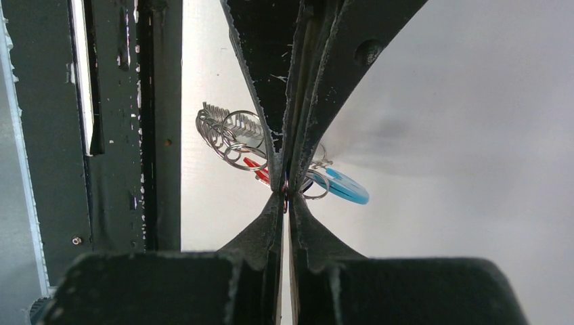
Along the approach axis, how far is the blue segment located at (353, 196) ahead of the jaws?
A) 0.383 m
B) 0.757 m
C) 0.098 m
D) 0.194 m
C
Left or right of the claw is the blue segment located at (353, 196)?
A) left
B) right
B
